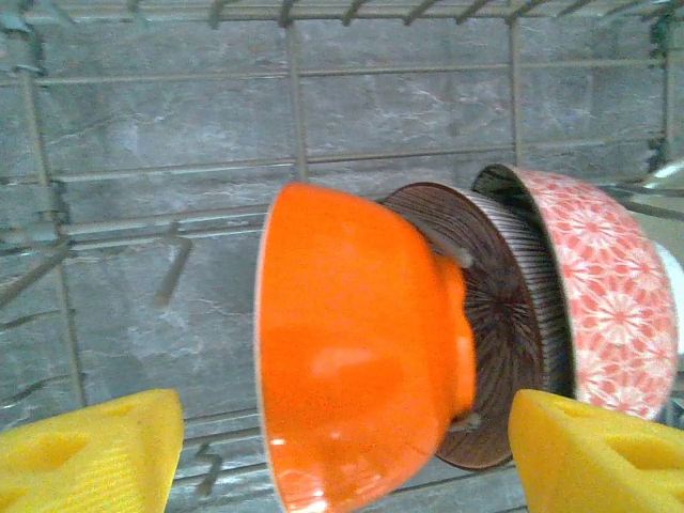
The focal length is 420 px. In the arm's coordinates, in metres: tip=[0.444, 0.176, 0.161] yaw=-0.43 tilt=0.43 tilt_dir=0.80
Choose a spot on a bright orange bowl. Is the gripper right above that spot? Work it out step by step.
Bright orange bowl: at (353, 342)
Where the gripper would land: (342, 395)
Gap right in the picture ≈ 0.003 m
Gap up in the picture ≈ 0.012 m
Picture right, in the arm's axes = (cos(yaw), sin(yaw)) = (cos(-0.43), sin(-0.43)) = (0.909, -0.417)
Picture up, in the arm's axes = (-sin(yaw), cos(yaw)) = (0.417, 0.909)
Move = gap right × picture right + gap up × picture up = 0.003 × (0.909, -0.417) + 0.012 × (0.417, 0.909) = (0.008, 0.010) m
New position = tip + move = (0.444, 0.176) + (0.008, 0.010) = (0.452, 0.186) m
Length of the move = √(0.008² + 0.010²) = 0.013 m
Lined up (within 0.02 m)? 0.013 < 0.02, so yes
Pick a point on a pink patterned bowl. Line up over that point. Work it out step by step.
Pink patterned bowl: at (609, 300)
Where the gripper would land: (342, 395)
Gap right in the picture ≈ 0.073 m
Gap up in the picture ≈ 0.021 m
Picture right, in the arm's axes = (cos(yaw), sin(yaw)) = (cos(-0.43), sin(-0.43)) = (0.909, -0.417)
Picture up, in the arm's axes = (-sin(yaw), cos(yaw)) = (0.417, 0.909)
Move = gap right × picture right + gap up × picture up = 0.073 × (0.909, -0.417) + 0.021 × (0.417, 0.909) = (0.075, -0.011) m
New position = tip + move = (0.444, 0.176) + (0.075, -0.011) = (0.519, 0.165) m
Length of the move = √(0.075² + (-0.011)²) = 0.076 m
Already lined up (within 0.02 m)? 0.076 ≥ 0.02, so no
